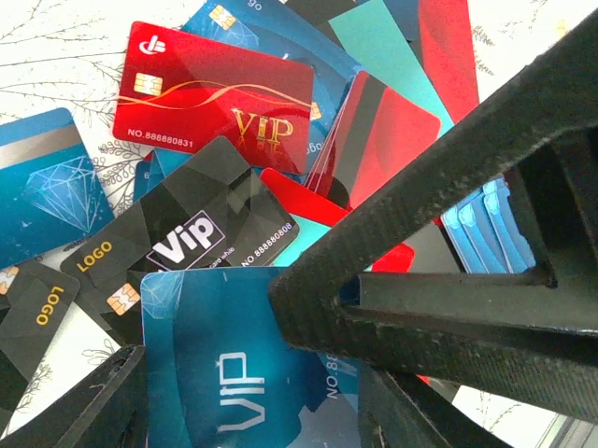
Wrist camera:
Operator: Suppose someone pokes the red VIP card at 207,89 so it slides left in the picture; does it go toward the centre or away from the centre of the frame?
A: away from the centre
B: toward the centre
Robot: A
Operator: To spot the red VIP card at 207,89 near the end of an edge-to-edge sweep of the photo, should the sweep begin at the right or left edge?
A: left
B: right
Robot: B
